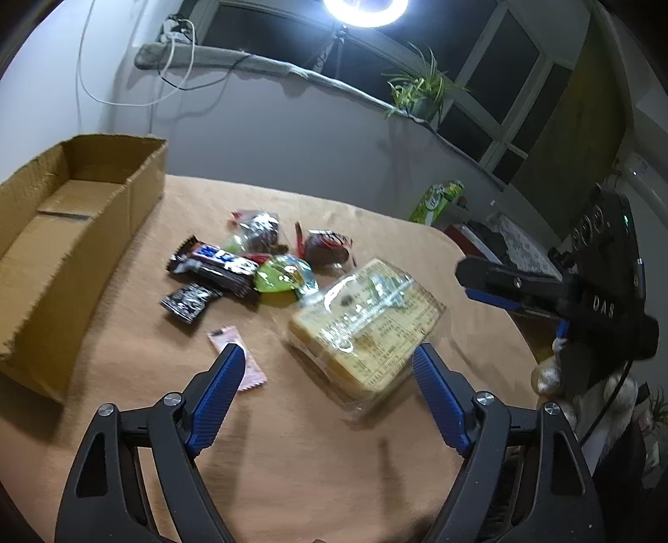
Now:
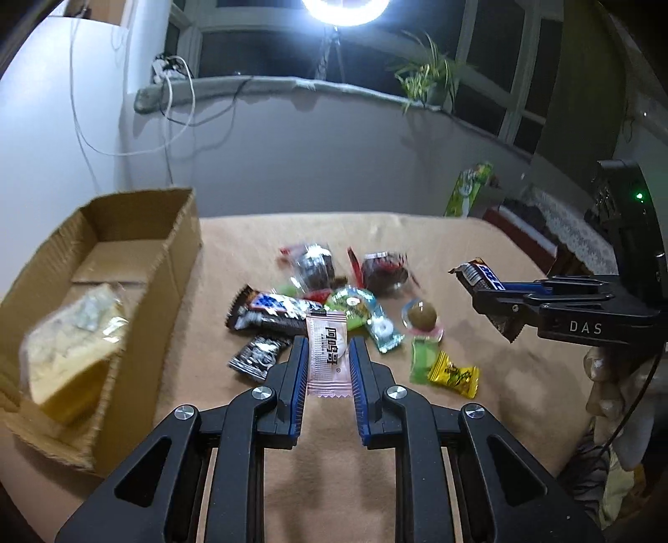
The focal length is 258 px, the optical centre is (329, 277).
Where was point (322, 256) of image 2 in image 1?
[269, 222]
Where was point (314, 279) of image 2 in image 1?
[256, 242]
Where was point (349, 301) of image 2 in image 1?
[286, 268]
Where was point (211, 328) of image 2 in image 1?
[153, 270]
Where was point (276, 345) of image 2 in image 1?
[207, 293]
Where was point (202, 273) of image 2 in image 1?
[156, 221]
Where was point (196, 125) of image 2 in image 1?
[186, 89]
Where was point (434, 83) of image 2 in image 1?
[424, 97]
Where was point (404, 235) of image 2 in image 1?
[356, 225]
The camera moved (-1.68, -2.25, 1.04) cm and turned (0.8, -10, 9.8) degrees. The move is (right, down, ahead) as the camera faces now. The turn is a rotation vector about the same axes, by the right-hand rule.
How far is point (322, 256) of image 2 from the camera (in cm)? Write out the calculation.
Same point in image 1: (269, 222)
Lens distortion: small
Without the rotation = (269, 222) rotated by (-0.8, 10, -9.8) degrees = (307, 234)
Parallax in y = 234 - 256 = -22 px
Pixels from centre = 234 - 277 = -43 px
Depth = (focal length · move down - pixels from centre · move ahead) / parallax = (258 · (-2.25) - (-43) · 1.04) / (-22) = (-580.5 - (-44.72)) / (-22) = -535.78 / (-22) = 24.4 cm
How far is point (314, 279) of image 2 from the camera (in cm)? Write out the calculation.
Same point in image 1: (256, 242)
Lens distortion: small
Without the rotation = (256, 242) rotated by (-0.8, 10, -9.8) degrees = (298, 255)
Parallax in y = 255 - 279 = -24 px
Pixels from centre = 255 - 277 = -22 px
Depth = (focal length · move down - pixels from centre · move ahead) / parallax = (258 · (-2.25) - (-22) · 1.04) / (-24) = (-580.5 - (-22.88)) / (-24) = -557.62 / (-24) = 23.2 cm
